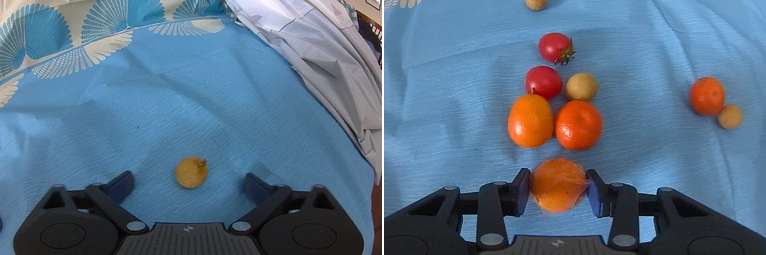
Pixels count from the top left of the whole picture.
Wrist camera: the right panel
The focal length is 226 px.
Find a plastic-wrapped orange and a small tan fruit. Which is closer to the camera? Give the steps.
Plastic-wrapped orange: at (558, 185), depth ≈ 12.7 cm
Small tan fruit: at (581, 86), depth ≈ 17.6 cm
Comparison: 12.7 < 17.6
Closer: plastic-wrapped orange
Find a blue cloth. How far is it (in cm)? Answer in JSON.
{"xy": [414, 98], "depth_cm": 19.0}
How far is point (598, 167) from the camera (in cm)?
17.2
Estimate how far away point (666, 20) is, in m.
0.237
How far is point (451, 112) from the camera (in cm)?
18.5
